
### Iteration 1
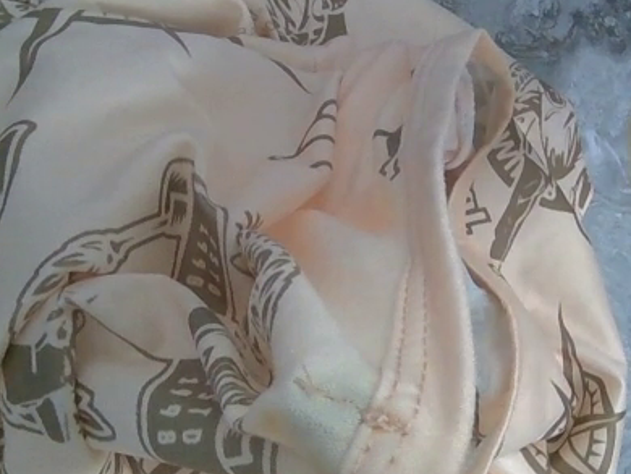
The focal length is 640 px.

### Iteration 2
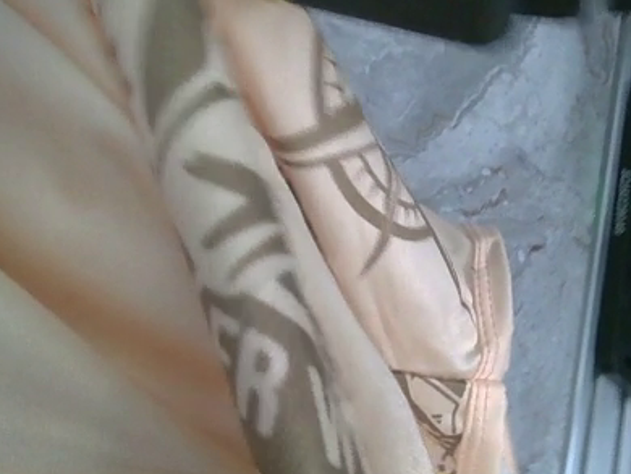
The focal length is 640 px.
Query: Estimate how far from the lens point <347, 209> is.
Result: around 5.3 inches
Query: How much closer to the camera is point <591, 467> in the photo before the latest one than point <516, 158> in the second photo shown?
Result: 2.2 inches
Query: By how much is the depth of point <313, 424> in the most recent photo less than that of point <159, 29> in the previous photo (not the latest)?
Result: 4.7 inches
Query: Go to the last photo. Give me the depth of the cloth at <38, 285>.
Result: around 4.7 inches
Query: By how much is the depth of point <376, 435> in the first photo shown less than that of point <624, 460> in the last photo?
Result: 9.1 inches
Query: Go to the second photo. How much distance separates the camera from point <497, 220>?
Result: around 10.7 inches
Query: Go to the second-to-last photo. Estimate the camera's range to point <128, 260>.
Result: around 6.1 inches
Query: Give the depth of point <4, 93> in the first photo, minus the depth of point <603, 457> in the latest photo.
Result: -4.7 inches
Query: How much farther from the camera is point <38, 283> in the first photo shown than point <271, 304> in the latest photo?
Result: 3.0 inches
